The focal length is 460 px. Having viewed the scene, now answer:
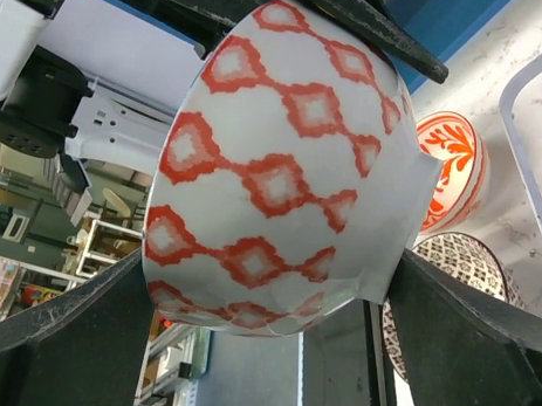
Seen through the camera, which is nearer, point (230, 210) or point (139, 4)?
point (230, 210)

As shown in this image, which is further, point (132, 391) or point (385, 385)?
point (385, 385)

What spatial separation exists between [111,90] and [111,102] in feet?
1.283

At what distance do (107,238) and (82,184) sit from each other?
381.3 centimetres

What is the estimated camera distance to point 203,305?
0.123 m

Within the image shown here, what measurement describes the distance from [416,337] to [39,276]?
428.4 cm

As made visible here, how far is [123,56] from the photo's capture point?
0.785 m

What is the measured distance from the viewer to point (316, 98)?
4.37 inches

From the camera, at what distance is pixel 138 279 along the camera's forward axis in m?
0.126

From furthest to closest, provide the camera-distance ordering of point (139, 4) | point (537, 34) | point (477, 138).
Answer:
point (537, 34)
point (477, 138)
point (139, 4)

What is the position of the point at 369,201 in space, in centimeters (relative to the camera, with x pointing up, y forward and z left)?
(0.0, 11.7, -2.5)

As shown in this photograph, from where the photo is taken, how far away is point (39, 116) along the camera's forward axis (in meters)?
0.442

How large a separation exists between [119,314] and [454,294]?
0.255ft

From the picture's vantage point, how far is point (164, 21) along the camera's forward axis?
17.7 centimetres

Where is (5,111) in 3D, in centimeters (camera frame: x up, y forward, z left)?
(8.5, 42.5, 24.7)

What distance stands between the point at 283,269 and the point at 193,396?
0.807m

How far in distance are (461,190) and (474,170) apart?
30 mm

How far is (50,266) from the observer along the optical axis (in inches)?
167.26

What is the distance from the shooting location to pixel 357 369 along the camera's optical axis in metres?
0.474

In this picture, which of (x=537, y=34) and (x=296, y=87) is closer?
(x=296, y=87)

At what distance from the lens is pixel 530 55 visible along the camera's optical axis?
16.21 inches

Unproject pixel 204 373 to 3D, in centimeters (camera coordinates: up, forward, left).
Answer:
(-30.8, 83.2, 12.0)

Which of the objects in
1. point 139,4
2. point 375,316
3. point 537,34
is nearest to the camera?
point 139,4
